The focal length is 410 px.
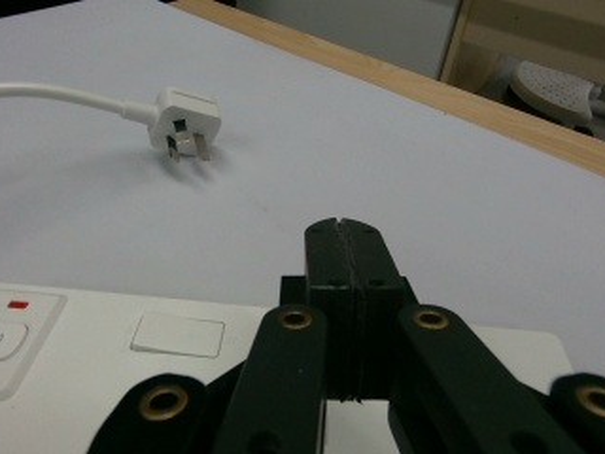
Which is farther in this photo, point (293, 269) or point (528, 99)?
point (528, 99)

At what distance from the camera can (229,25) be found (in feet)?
1.517

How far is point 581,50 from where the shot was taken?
110.9 centimetres

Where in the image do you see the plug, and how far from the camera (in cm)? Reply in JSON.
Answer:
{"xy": [178, 123], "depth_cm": 22.8}

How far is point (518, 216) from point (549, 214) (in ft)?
0.065

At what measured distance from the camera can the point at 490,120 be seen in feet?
1.144

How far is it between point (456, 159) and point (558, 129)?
0.481 ft

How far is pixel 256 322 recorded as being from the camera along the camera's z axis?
5.72 inches

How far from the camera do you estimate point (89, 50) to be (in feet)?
1.182

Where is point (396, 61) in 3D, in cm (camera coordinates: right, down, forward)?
(31.1, -54.9, 135.9)

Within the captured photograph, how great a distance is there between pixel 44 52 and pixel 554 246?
16.34 inches

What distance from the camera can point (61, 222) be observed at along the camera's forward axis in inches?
8.24

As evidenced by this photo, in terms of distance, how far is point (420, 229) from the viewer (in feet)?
0.720

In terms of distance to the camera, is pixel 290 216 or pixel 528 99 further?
pixel 528 99

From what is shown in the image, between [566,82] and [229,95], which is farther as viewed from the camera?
[566,82]

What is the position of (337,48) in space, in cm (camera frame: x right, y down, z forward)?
(3.8, -19.4, 44.6)

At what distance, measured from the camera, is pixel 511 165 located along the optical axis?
0.879 feet

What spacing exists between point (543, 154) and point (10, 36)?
456mm
